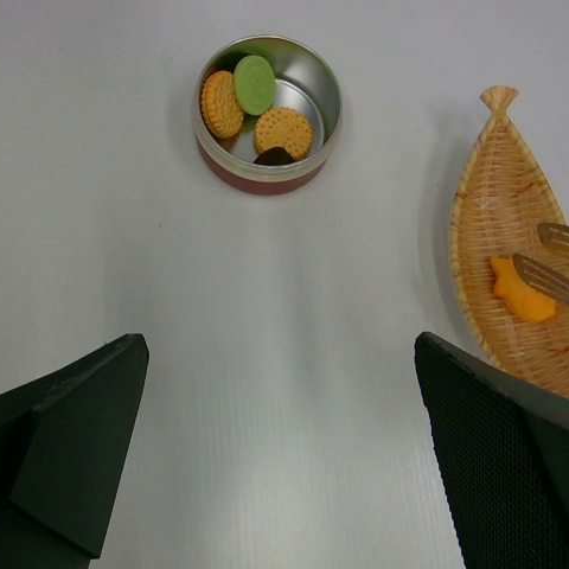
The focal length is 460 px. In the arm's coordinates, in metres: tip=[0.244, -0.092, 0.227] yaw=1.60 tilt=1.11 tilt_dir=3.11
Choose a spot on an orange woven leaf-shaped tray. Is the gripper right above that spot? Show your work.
Orange woven leaf-shaped tray: pixel (503, 198)
Spot straight below the gripper: (247, 374)
Gap right in the picture ≈ 0.217 m
Gap up in the picture ≈ 0.148 m
Picture right, in the arm's axes = (cos(yaw), sin(yaw)) = (cos(1.60), sin(1.60)) = (-0.029, 1.000)
Picture up, in the arm's axes = (-sin(yaw), cos(yaw)) = (-1.000, -0.029)
Move = gap right × picture right + gap up × picture up = 0.217 × (-0.029, 1.000) + 0.148 × (-1.000, -0.029) = (-0.154, 0.213) m
New position = tip + move = (0.244, -0.092) + (-0.154, 0.213) = (0.090, 0.121) m
Length of the move = √((-0.154)² + 0.213²) = 0.263 m
Lined up (within 0.02 m)? 0.263 ≥ 0.02, so no
